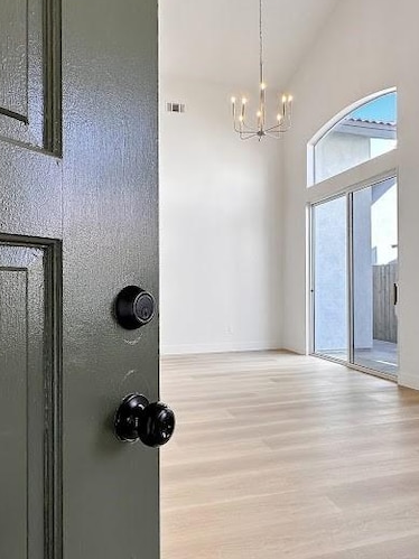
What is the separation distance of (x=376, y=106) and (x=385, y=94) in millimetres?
224

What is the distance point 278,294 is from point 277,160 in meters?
2.16

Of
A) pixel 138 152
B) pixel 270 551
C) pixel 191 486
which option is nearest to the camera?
pixel 138 152

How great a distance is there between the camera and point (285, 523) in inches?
86.9

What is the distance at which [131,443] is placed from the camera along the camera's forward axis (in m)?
0.67

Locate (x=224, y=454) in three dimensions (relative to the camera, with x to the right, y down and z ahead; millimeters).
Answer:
(91, 1095, 3122)

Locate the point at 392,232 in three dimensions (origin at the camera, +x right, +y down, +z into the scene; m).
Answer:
(2.03, -0.52, 5.66)

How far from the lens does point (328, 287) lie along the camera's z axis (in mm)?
7245

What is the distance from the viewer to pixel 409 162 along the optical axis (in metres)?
5.15

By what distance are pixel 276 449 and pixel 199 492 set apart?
0.81 metres

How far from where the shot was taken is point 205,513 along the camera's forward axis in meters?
2.31

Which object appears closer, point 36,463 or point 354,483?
point 36,463

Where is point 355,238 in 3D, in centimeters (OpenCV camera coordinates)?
(182, -52, 635)

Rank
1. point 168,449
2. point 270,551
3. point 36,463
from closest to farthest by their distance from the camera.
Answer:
point 36,463, point 270,551, point 168,449

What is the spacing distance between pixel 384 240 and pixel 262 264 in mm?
2489

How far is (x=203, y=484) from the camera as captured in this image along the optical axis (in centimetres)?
266

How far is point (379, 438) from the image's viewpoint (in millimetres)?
3439

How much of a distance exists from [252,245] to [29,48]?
7512 mm

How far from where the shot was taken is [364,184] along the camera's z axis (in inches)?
238

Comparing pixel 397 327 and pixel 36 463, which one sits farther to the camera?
pixel 397 327

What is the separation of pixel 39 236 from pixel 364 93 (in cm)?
611

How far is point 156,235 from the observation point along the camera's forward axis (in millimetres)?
714

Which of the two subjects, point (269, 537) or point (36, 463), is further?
point (269, 537)
